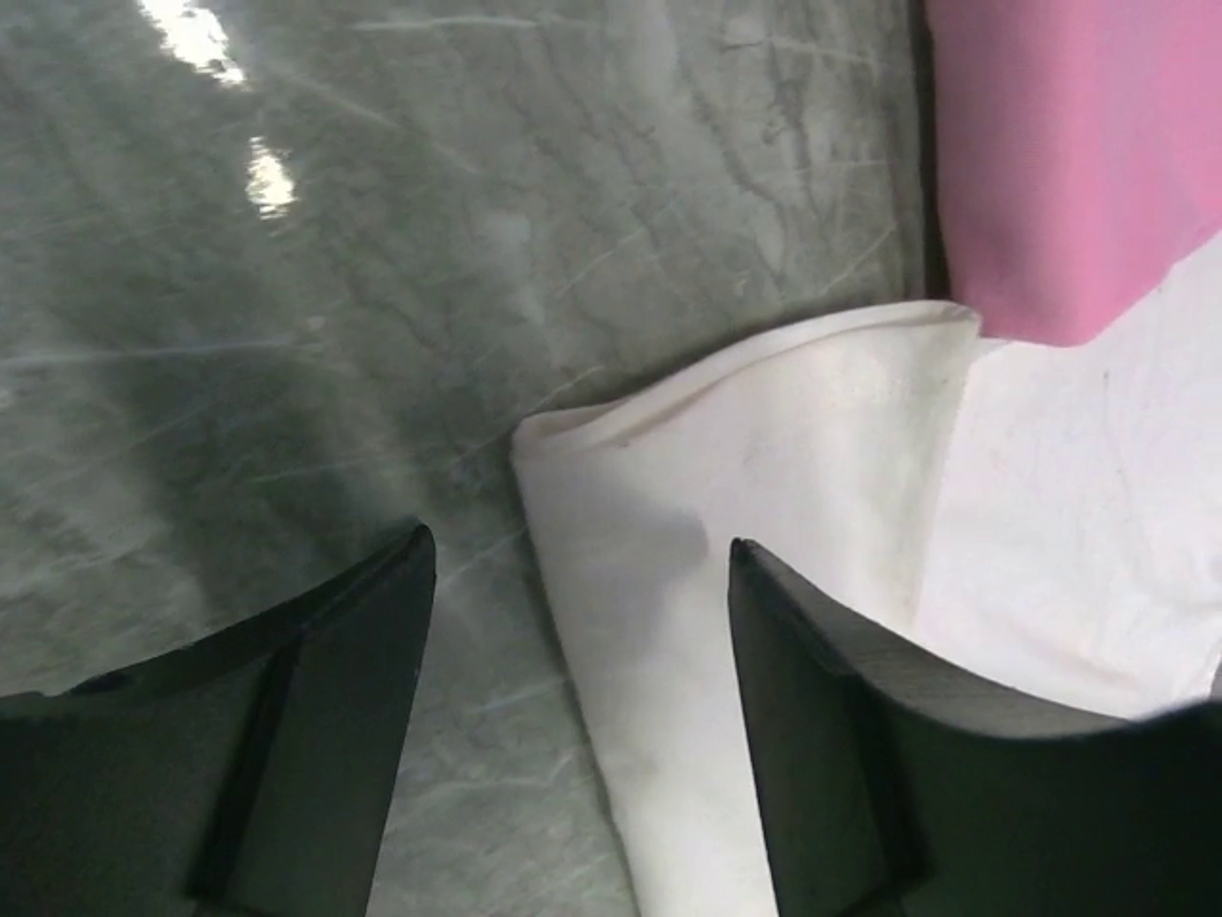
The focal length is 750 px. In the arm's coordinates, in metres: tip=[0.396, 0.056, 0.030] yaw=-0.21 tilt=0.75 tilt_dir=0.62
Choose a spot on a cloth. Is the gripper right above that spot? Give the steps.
Cloth: pixel (1079, 115)
Where the gripper would land: (549, 528)
Offset right in the image ≈ 0.103 m
Offset up in the image ≈ 0.083 m
Image right, in the arm's axes = (cos(yaw), sin(yaw)) = (cos(-0.21), sin(-0.21)) = (0.978, -0.208)
Image up, in the arm's axes = (-sin(yaw), cos(yaw)) = (0.208, 0.978)
Move = offset right · image right + offset up · image up = 0.103 · (0.978, -0.208) + 0.083 · (0.208, 0.978) = (0.118, 0.060) m
New position = tip + move = (0.396, 0.056) + (0.118, 0.060) = (0.514, 0.116) m
Length of the move = √(0.118² + 0.060²) = 0.132 m
Lined up (within 0.02 m)? 0.132 ≥ 0.02, so no
